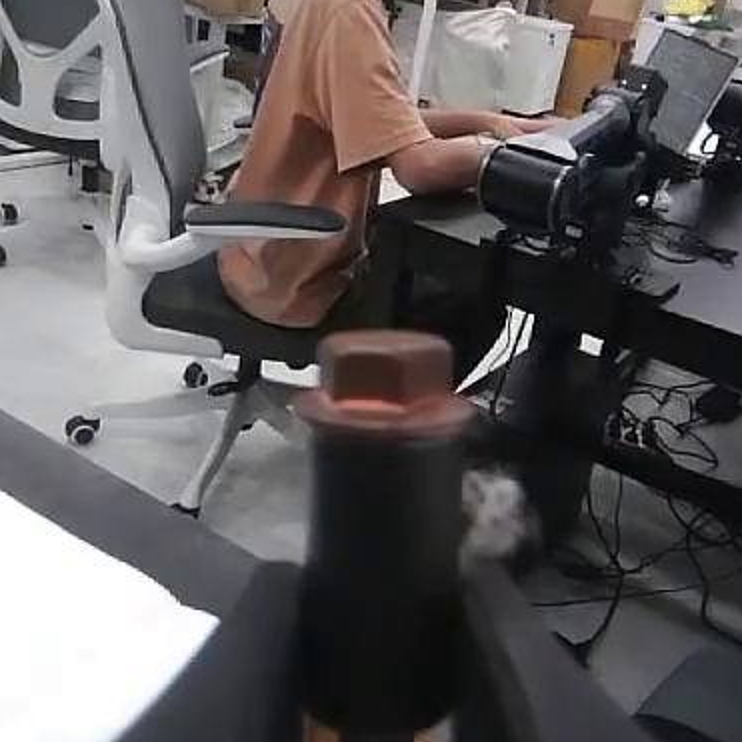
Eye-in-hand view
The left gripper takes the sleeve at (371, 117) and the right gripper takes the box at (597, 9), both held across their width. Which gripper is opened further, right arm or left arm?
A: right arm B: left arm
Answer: A
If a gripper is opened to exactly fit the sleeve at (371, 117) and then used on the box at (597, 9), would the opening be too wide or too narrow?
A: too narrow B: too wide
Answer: A
